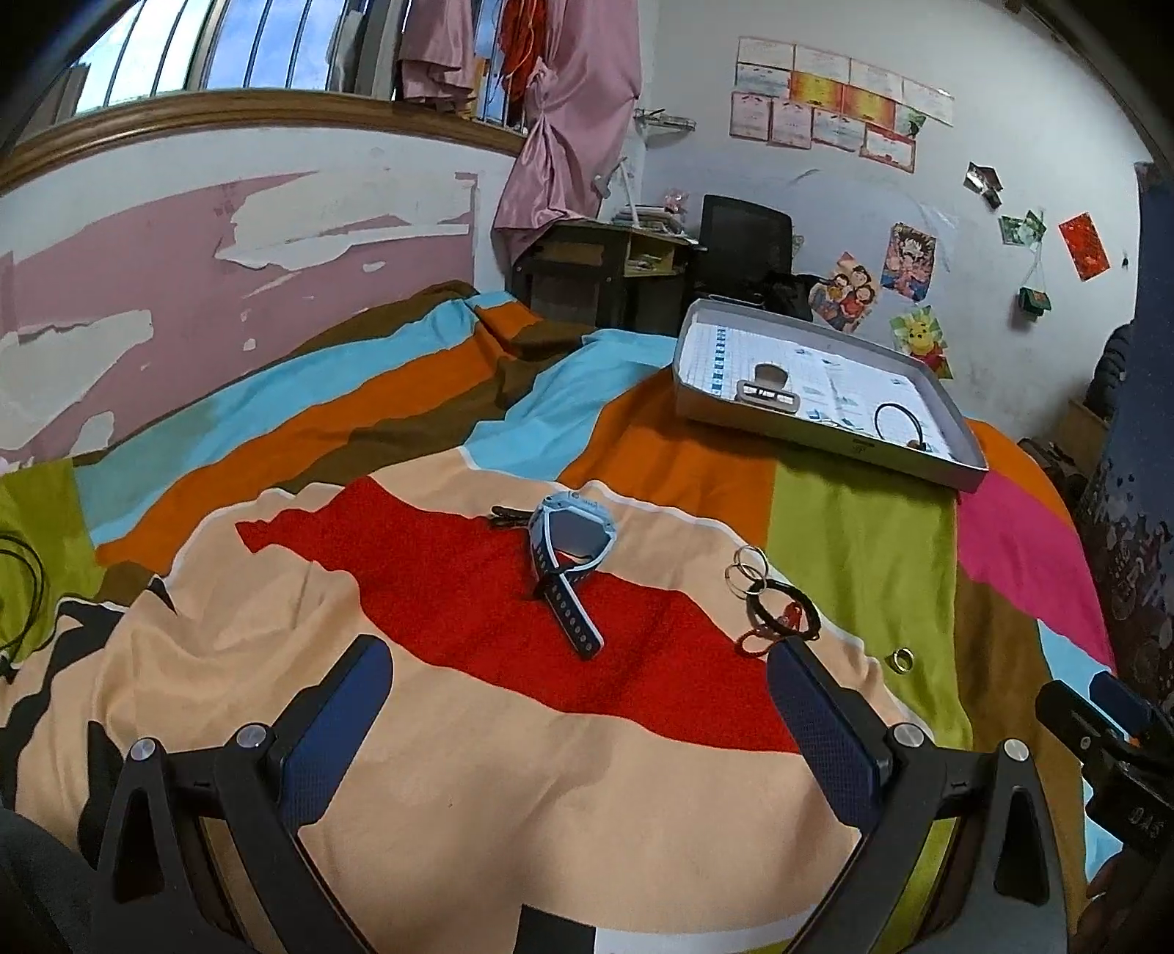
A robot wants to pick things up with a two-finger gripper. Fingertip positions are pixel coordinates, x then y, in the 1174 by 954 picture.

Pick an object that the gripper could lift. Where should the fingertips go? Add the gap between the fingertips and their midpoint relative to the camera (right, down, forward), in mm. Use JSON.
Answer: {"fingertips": [[500, 539], [635, 565]], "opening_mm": 89, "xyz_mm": [-8, 26, 290]}

